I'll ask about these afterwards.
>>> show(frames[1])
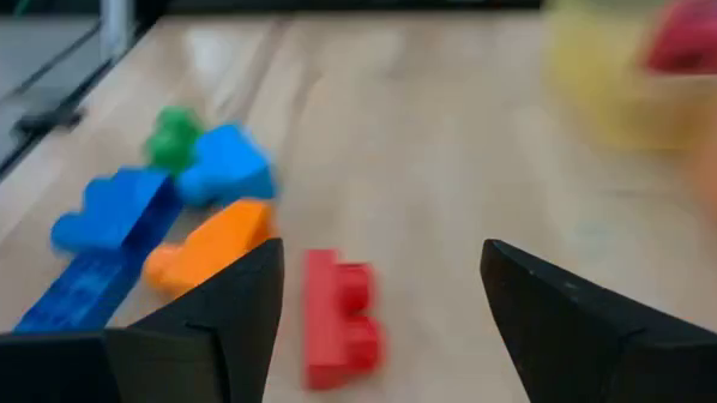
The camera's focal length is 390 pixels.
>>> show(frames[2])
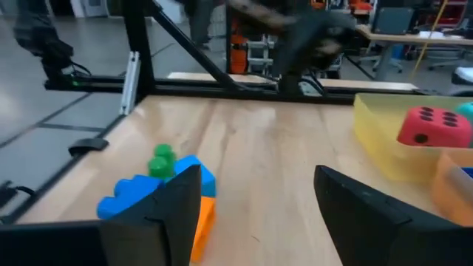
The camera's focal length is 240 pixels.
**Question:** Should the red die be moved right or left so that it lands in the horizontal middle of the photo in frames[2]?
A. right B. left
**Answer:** B.

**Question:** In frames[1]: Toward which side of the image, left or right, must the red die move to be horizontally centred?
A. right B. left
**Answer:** B.

